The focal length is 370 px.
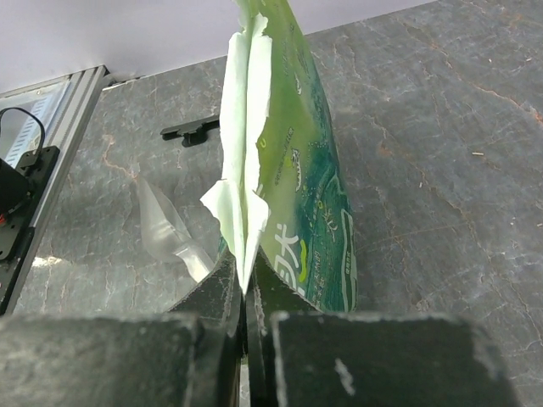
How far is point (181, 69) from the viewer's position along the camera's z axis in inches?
23.78

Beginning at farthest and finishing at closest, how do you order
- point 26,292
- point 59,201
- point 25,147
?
point 25,147 → point 59,201 → point 26,292

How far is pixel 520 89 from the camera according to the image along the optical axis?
0.405 m

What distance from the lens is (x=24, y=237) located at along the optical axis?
0.463 m

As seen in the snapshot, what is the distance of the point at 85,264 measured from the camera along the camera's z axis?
0.418 meters

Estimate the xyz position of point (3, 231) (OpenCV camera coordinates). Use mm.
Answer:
(-360, 38, 467)

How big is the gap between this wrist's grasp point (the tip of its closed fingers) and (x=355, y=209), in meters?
0.241

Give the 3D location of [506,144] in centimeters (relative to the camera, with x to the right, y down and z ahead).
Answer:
(23.0, -5.8, 37.1)

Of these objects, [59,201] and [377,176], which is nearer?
[377,176]

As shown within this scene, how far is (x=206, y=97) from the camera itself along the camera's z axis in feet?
1.769

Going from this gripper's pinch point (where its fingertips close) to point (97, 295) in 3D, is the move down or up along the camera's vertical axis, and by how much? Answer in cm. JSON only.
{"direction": "down", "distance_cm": 8.3}

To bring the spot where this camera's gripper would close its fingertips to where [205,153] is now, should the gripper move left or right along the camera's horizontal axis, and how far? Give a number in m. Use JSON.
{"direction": "left", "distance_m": 0.075}

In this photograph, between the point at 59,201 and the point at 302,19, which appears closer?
the point at 59,201

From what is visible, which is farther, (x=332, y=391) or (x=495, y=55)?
(x=495, y=55)

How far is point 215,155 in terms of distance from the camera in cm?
46.6

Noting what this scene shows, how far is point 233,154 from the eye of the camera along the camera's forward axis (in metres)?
0.116

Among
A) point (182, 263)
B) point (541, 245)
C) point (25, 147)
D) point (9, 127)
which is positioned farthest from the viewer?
point (9, 127)

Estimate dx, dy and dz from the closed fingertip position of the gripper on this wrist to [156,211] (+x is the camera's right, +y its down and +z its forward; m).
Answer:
(-0.106, -0.010, 0.216)

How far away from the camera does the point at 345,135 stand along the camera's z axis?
1.411 ft

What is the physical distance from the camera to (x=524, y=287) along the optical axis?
0.969 feet

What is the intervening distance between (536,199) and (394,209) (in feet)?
0.383

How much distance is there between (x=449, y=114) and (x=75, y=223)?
0.469m

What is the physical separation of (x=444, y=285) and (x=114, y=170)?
42.5 cm

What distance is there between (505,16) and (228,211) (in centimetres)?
53.3

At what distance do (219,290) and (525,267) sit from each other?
0.995ft

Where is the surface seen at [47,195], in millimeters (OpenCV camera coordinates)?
(-321, -12, 503)

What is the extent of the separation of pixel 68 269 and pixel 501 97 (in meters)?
0.526
